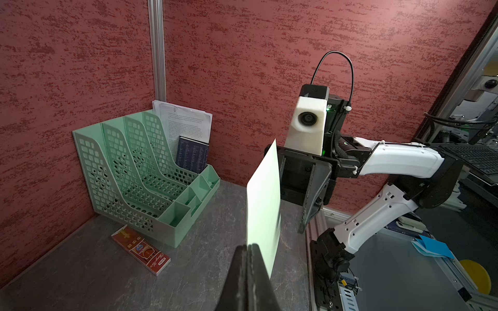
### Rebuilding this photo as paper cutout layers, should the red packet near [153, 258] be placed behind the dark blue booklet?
No

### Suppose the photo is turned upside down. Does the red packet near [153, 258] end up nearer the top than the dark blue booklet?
Yes

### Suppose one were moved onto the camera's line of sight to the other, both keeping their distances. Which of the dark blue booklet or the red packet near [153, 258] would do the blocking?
The red packet

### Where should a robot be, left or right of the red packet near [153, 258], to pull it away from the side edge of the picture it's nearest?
Right

